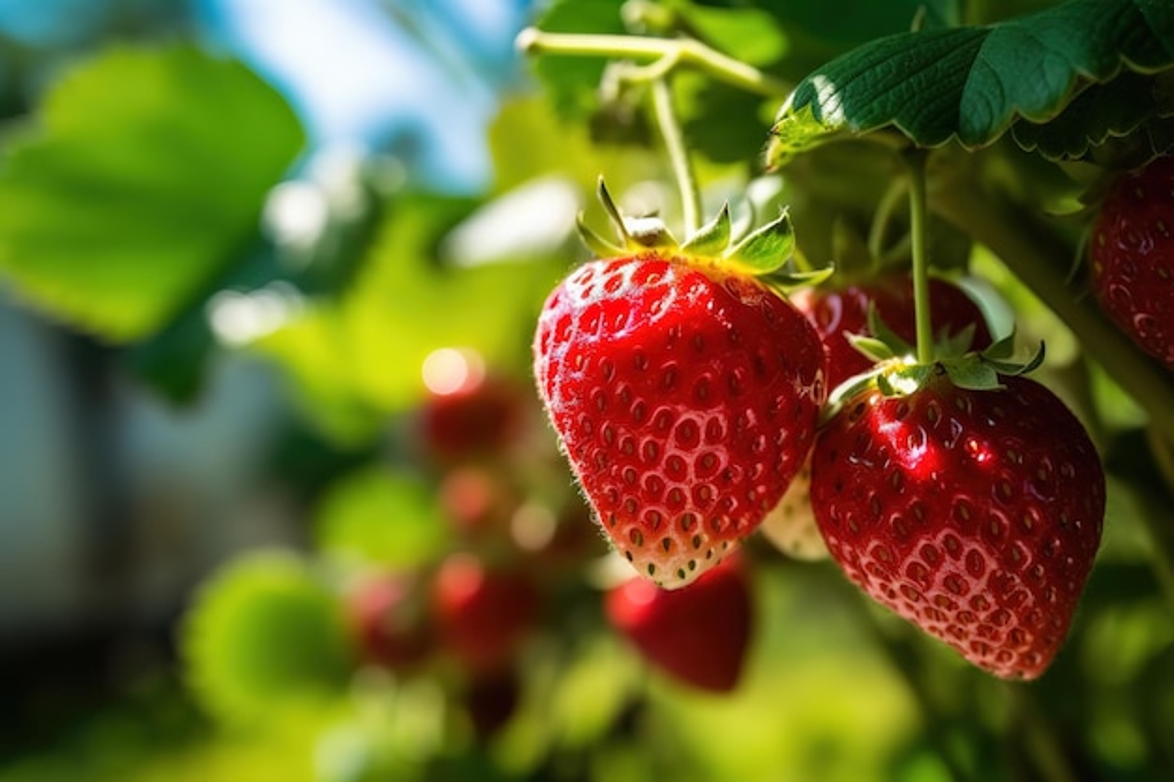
Operator: What's the distance from my viewpoint to the large red strawberry at (677, 402) in cm?
Robot: ~25.3 centimetres
Operator: What's the distance from my viewpoint to the curved green stem at (653, 53) in cm?
Robot: ~26.8 centimetres
Operator: What's the distance from my viewpoint to the green calyx at (709, 244) in cm?
Robot: ~26.0 centimetres
Operator: What's the distance from my viewpoint to the strawberry in background at (689, 625) in cm?
Robot: ~36.2 centimetres
